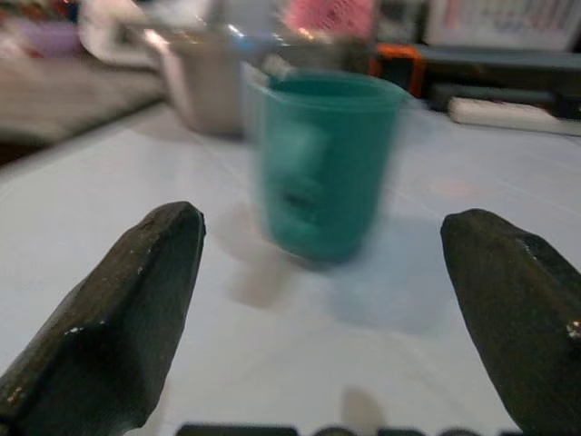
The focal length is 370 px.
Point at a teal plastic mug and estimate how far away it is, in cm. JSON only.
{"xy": [321, 163], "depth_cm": 16.8}
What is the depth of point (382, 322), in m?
0.18
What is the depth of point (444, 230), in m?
0.10
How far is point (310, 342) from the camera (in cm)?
16.5
